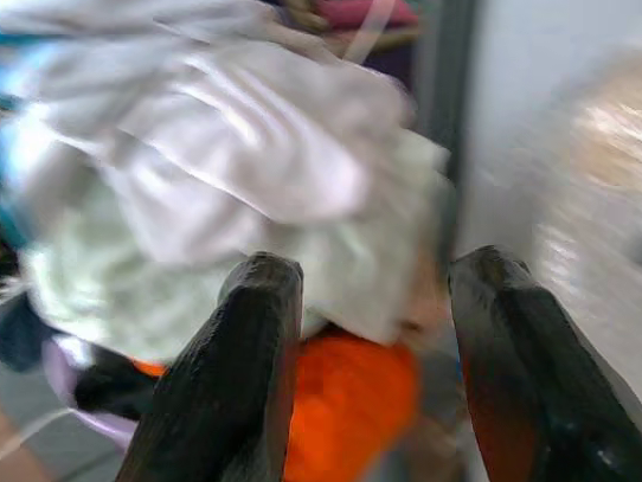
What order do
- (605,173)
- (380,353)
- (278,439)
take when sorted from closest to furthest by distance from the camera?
(278,439)
(605,173)
(380,353)

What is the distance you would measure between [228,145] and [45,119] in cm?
10.5

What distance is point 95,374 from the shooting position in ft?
1.276

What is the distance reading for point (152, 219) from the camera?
30.8 centimetres

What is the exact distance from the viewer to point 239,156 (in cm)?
30.8

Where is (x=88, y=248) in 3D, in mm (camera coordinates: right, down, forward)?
(-155, 4, 328)

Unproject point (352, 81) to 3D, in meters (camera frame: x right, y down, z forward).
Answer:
(0.024, -0.121, 0.360)

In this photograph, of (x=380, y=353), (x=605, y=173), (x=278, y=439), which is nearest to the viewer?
(x=278, y=439)

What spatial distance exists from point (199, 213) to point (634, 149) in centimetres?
25.3

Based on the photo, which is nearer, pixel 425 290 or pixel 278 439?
pixel 278 439

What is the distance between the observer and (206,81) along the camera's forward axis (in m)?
0.312

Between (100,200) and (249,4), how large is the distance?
16.4 centimetres

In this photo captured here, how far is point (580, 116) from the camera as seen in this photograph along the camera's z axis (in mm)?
278

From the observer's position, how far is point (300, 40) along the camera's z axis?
0.374 meters

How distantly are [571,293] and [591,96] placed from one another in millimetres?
121

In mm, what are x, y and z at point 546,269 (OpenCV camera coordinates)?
(148, 18, 310)

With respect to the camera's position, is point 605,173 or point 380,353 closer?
point 605,173

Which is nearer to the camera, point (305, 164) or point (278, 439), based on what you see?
point (278, 439)

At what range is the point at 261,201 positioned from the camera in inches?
11.96

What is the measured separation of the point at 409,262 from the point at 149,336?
0.192 metres

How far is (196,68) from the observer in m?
0.314

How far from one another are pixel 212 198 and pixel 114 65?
0.328 feet

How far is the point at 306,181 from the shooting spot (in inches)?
12.23
